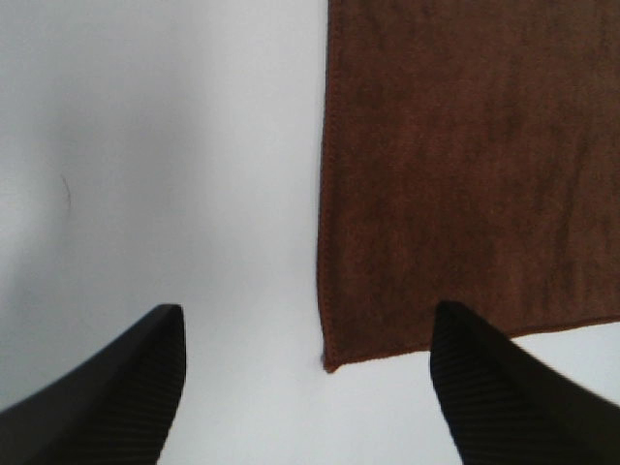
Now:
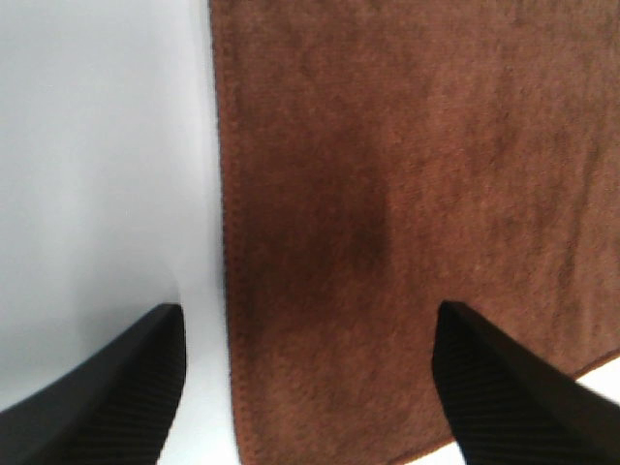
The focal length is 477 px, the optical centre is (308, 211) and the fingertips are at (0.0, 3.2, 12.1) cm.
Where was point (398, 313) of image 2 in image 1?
[433, 230]
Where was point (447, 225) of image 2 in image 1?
[470, 173]
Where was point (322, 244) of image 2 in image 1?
[383, 164]
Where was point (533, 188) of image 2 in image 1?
[534, 162]
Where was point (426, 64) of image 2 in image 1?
[459, 58]
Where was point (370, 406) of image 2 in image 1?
[409, 294]
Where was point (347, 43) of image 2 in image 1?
[407, 35]
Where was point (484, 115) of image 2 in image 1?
[498, 100]
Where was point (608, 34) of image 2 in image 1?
[593, 61]
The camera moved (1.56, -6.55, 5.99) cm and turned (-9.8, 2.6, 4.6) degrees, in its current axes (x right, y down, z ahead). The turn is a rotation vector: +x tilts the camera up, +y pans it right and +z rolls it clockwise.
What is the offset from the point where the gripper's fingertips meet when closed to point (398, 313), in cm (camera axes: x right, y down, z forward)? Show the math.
Match in image 1: (433, 230)
Lens distortion: small
With the camera's turn undone = (433, 230) rotated by (9.8, -2.6, -4.6) degrees = (409, 139)
Parallax in y = 139 - 313 = -174 px
Pixels from centre = 139 - 211 = -72 px
Depth = (focal length * move down - pixels from centre * move ahead) / parallax = (477 * (-6.55) - (-72) * 5.99) / (-174) = (-3124.35 - (-431.28)) / (-174) = -2693.07 / (-174) = 15.5 cm
Right of the camera = (x - centre x) * depth / focal length = (398 - 308) * 15.5 / 477 = 2.9 cm
Down from the camera = (y - centre y) * depth / focal length = (313 - 211) * 15.5 / 477 = 3.3 cm
Offset = (right, down, depth) - fingertips = (2.9, 3.3, 15.5) - (0.0, 3.2, 12.1) = (2.9, 0.1, 3.4) cm
Between the fingers? no
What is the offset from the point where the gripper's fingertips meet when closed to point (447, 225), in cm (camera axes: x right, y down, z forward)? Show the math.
Match in image 1: (470, 173)
Lens distortion: small
With the camera's turn undone = (470, 173) rotated by (9.8, -2.6, -4.6) degrees = (444, 78)
Parallax in y = 78 - 225 = -147 px
Pixels from centre = 78 - 211 = -133 px
Depth = (focal length * move down - pixels from centre * move ahead) / parallax = (477 * (-6.55) - (-133) * 5.99) / (-147) = (-3124.35 - (-796.67)) / (-147) = -2327.68 / (-147) = 15.8 cm
Right of the camera = (x - centre x) * depth / focal length = (447 - 308) * 15.8 / 477 = 4.6 cm
Down from the camera = (y - centre y) * depth / focal length = (225 - 211) * 15.8 / 477 = 0.5 cm
Offset = (right, down, depth) - fingertips = (4.6, 0.5, 15.8) - (0.0, 3.2, 12.1) = (4.6, -2.7, 3.7) cm
Between the fingers? no
